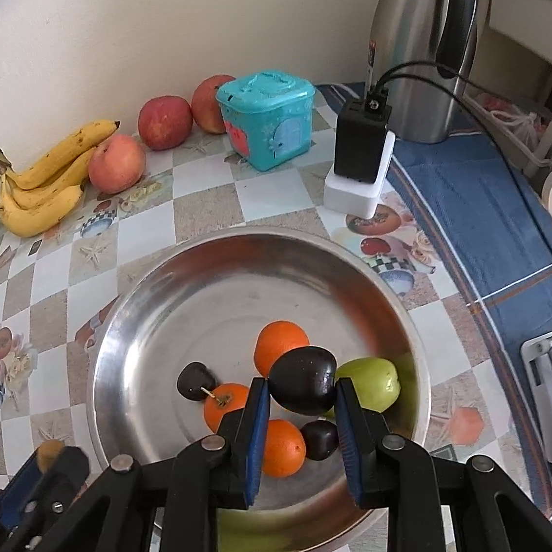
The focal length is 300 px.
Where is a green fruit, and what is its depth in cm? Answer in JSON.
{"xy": [368, 382], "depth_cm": 17.0}
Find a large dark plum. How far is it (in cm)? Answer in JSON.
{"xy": [302, 379], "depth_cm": 11.1}
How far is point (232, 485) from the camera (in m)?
0.06
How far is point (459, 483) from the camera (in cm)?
6.1
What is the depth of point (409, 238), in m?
0.25
